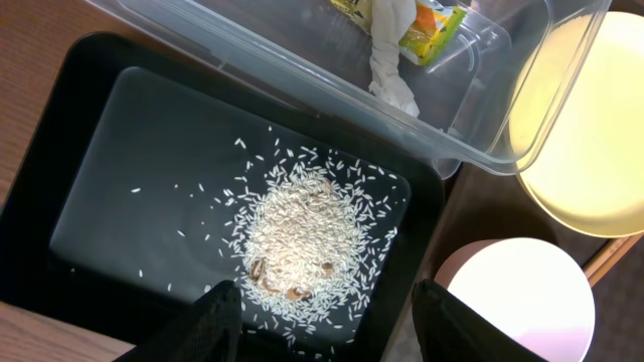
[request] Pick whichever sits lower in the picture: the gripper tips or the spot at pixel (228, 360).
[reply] The spot at pixel (228, 360) is lower in the picture.
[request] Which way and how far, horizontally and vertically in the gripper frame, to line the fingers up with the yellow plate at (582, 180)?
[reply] To center the yellow plate at (582, 180) on the tool axis, the gripper moves 22.7 cm to the right and 5.2 cm down.
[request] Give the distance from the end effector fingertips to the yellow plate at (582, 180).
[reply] The distance from the fingertips to the yellow plate is 29.9 cm.
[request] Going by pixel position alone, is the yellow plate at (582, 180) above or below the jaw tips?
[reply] In the camera image, the yellow plate at (582, 180) is above the jaw tips.
